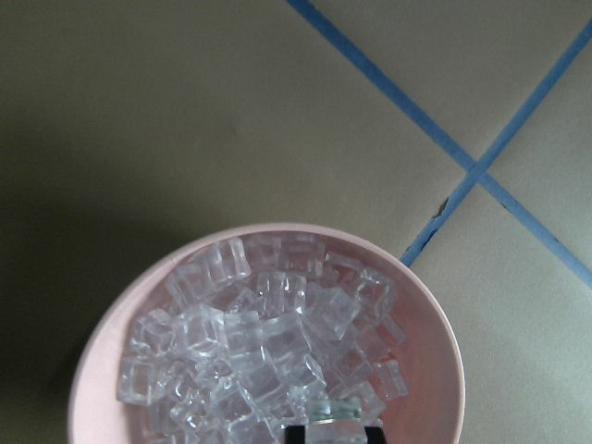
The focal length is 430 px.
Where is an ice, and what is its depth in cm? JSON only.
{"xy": [391, 383], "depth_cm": 27.5}
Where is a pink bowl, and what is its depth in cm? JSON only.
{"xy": [426, 416], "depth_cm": 25.4}
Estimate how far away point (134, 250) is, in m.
0.290
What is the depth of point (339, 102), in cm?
29.8
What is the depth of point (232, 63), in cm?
28.3
